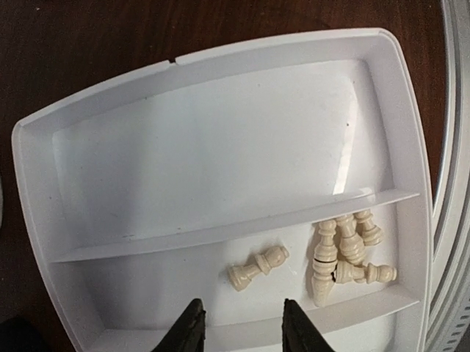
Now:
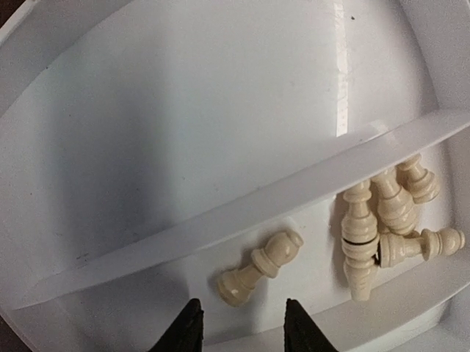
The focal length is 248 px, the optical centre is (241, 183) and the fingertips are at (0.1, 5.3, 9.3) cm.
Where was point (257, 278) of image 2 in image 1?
[256, 273]
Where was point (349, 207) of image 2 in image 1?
[321, 239]
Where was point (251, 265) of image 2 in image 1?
[254, 264]
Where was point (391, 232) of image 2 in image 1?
[346, 261]
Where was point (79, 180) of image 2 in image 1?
[149, 182]
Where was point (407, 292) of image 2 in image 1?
[354, 309]
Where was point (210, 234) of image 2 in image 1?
[231, 235]
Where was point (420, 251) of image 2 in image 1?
[363, 276]
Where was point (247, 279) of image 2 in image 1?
[250, 273]
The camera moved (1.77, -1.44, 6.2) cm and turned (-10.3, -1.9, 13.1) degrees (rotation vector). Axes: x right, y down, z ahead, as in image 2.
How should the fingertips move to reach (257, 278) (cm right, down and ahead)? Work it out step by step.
Same point in image 1: (256, 273)
Lens distortion: small
With the camera's turn undone = (256, 273) rotated by (10.3, 1.9, -13.1) degrees = (278, 219)
Parallax in y = 219 - 278 = -59 px
Pixels from centre = 219 - 183 = 36 px
Depth = (focal length × move down - pixels from centre × move ahead) / parallax = (248 × (-1.44) - 36 × 6.2) / (-59) = (-357.12 - 223.2) / (-59) = -580.32 / (-59) = 9.8 cm
Right of the camera ≈ 0.7 cm
Down from the camera ≈ 4.0 cm
Offset = (right, down, depth) - fingertips = (0.7, 4.0, 9.8) - (0.1, 5.3, 9.3) = (0.6, -1.3, 0.5) cm
Between the fingers? maybe
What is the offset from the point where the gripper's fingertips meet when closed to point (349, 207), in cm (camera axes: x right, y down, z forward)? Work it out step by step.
Same point in image 1: (321, 239)
Lens distortion: small
With the camera's turn undone = (321, 239) rotated by (10.3, 1.9, -13.1) degrees = (334, 174)
Parallax in y = 174 - 207 = -33 px
Pixels from centre = 174 - 183 = -9 px
Depth = (focal length × move down - pixels from centre × move ahead) / parallax = (248 × (-1.44) - (-9) × 6.2) / (-33) = (-357.12 - (-55.8)) / (-33) = -301.32 / (-33) = 9.1 cm
Right of the camera ≈ 4.2 cm
Down from the camera ≈ 1.0 cm
Offset = (right, down, depth) - fingertips = (4.2, 1.0, 9.1) - (0.1, 5.3, 9.3) = (4.1, -4.3, -0.2) cm
Between the fingers? no
